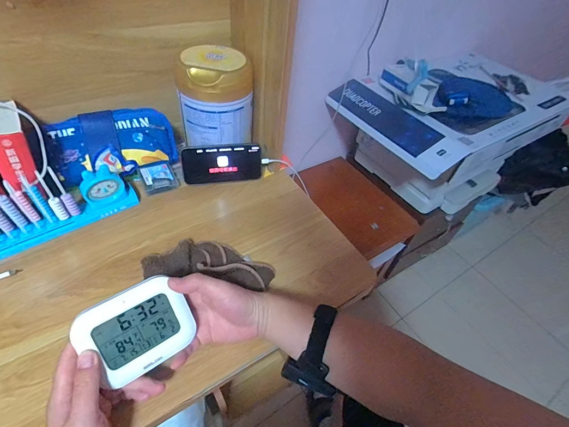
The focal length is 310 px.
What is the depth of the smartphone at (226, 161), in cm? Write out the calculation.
Edge pixels: (181, 166), (261, 160)
Real size across the line of sight ≈ 15.3 cm
Size in pixels = √((261 - 181)² + (166 - 160)²) = 80 px
Depth = focal length · real size / size in pixels = 310 · 15.3 / 80 = 59.3 cm
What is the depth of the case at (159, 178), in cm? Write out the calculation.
Edge pixels: (142, 182), (174, 172)
Real size across the line of sight ≈ 6.2 cm
Size in pixels = √((174 - 142)² + (182 - 172)²) = 34 px
Depth = focal length · real size / size in pixels = 310 · 6.2 / 34 = 56.5 cm
